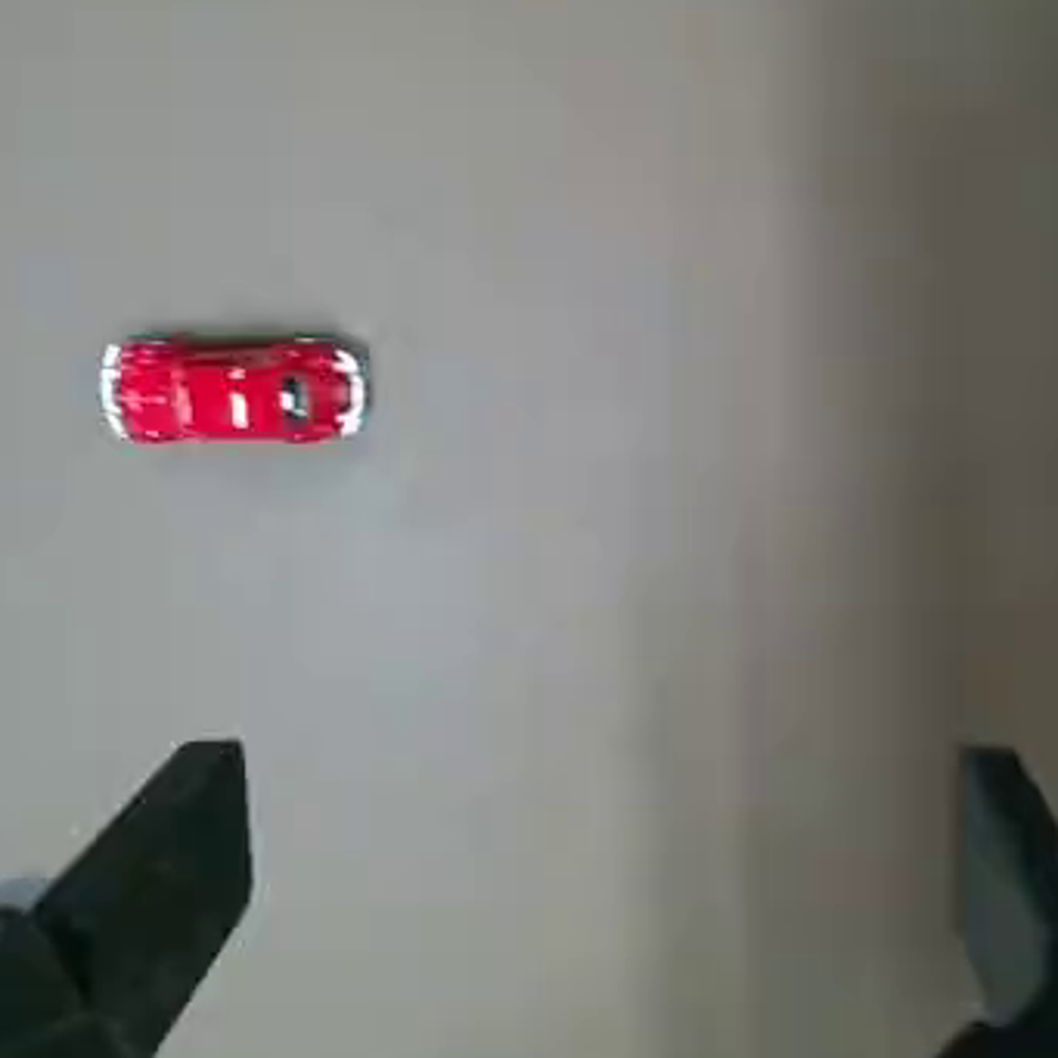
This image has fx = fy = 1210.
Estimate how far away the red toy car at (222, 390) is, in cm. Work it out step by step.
Physical size ≈ 11.9 cm
Edges: (100, 390), (364, 390)
Size in pixels = 364 - 100 = 264 px
Distance = focal length × physical size / size in pixels = 1210 × 11.9 / 264 = 54.5 cm
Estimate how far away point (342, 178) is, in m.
0.541
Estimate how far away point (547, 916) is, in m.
0.606
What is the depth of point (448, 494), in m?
0.568
